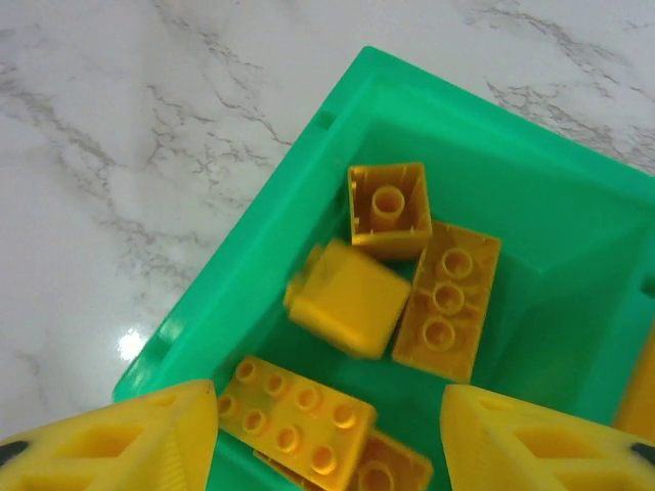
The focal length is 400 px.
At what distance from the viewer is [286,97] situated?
0.761ft

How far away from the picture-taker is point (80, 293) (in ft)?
0.665

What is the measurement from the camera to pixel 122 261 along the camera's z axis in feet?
0.678

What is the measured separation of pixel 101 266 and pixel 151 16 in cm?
16.4

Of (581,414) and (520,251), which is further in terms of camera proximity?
(520,251)

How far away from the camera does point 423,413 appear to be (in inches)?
6.99

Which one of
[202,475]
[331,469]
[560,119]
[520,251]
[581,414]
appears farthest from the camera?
[560,119]

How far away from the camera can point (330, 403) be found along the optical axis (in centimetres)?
15.0

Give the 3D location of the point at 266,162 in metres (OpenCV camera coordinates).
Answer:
(-0.033, -0.047, 0.220)

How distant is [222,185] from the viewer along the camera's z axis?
217 millimetres

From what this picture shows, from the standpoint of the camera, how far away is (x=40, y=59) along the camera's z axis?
0.247 metres

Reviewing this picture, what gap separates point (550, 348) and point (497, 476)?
0.089 m

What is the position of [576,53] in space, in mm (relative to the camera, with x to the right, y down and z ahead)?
(146, -114, 233)

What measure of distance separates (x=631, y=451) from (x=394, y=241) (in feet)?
0.355

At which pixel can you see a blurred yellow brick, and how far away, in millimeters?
(347, 296), 162 millimeters

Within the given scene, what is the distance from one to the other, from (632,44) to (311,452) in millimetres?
281

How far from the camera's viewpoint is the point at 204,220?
211 millimetres

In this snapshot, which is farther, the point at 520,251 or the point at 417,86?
the point at 520,251
